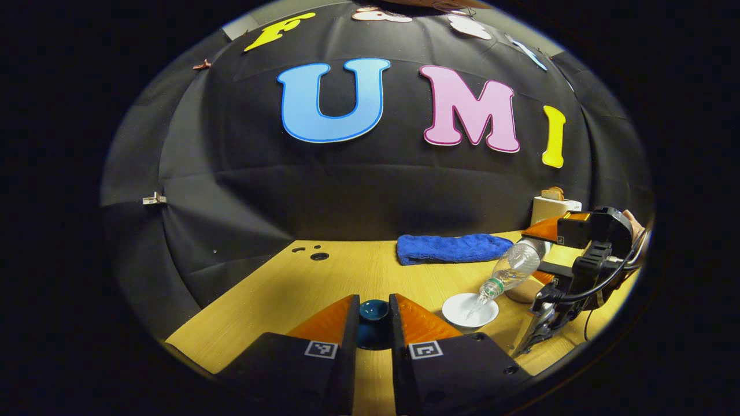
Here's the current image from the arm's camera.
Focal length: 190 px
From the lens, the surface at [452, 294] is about 29.1 centimeters away.
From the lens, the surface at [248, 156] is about 46.2 centimeters away.
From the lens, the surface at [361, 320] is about 10.8 centimeters away.
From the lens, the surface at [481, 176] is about 47.5 centimeters away.
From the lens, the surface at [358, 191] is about 51.7 centimeters away.
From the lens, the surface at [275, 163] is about 47.8 centimeters away.
